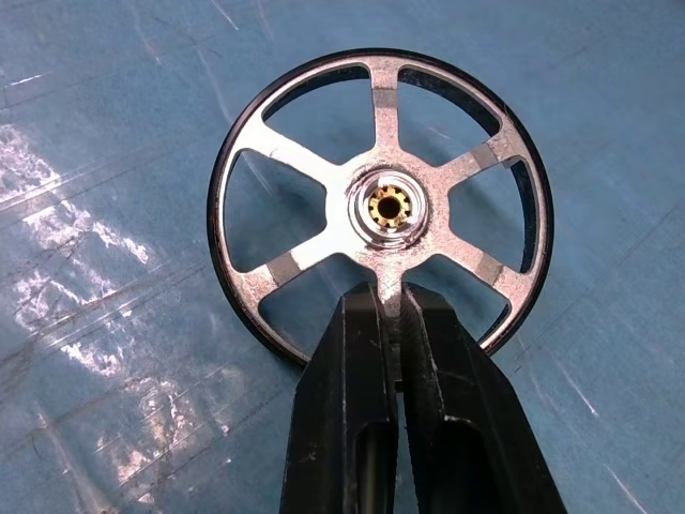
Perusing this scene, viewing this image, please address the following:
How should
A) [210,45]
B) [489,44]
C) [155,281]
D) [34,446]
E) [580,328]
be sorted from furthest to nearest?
[489,44], [210,45], [580,328], [155,281], [34,446]

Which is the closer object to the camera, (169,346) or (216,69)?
(169,346)

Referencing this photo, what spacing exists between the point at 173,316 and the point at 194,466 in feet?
0.122

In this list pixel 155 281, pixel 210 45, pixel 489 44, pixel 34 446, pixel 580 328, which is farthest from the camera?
pixel 489 44

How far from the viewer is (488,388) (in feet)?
0.218

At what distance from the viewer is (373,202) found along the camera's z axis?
99mm

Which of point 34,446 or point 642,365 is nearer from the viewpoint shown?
point 34,446

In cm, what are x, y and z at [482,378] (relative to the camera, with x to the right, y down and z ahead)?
(2.3, 1.9, 6.8)

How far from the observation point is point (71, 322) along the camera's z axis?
106 millimetres

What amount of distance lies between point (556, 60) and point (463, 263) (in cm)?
15.1

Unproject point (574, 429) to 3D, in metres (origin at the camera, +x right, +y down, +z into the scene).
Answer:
(0.068, 0.049, 0.121)

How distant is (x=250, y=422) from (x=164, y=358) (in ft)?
0.089

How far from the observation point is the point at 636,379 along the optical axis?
13.2cm

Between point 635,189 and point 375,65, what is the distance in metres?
0.130

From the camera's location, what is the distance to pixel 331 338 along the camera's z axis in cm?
7.7

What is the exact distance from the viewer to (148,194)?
12.5 centimetres

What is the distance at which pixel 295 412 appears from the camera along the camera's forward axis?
0.212 feet

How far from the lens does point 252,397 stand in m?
0.106

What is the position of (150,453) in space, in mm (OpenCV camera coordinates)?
(-44, 45, 98)

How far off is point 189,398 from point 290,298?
1.42 inches

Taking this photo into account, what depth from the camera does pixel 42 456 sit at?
0.093m

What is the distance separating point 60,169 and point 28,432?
2.84 inches

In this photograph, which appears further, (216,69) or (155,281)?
(216,69)
